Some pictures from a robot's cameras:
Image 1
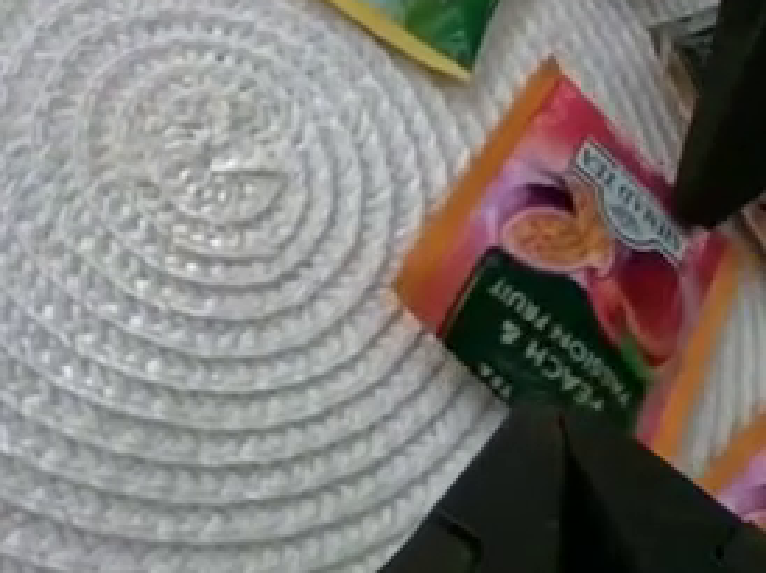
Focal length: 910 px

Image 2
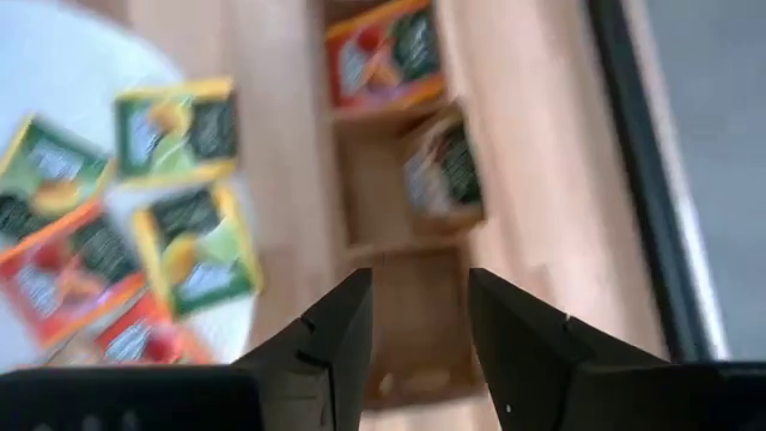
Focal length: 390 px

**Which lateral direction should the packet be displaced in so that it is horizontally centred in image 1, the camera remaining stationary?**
Left.

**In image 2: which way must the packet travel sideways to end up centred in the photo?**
Right.

